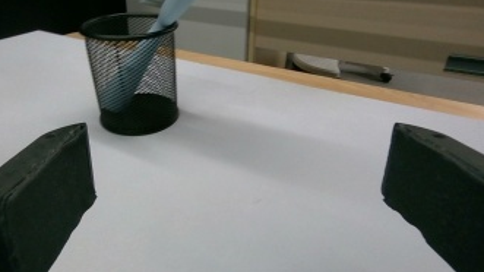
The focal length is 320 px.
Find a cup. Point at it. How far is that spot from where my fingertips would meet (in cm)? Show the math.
Where the fingertips would meet: at (233, 139), depth ≈ 11.2 cm
Cup: at (130, 51), depth ≈ 27.0 cm
Forward = object depth - fingertip depth = 27.0 - 11.2 = 15.8 cm
Right of the fingertips ≈ -7.4 cm
Down from the fingertips ≈ -6.3 cm
Straight-line distance = √(forward² + right² + down²) = √(15.8² + (-7.4)² + (-6.3)²) = 18.5 cm
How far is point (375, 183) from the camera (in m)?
0.25
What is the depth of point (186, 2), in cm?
25.5
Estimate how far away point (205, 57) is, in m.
0.56
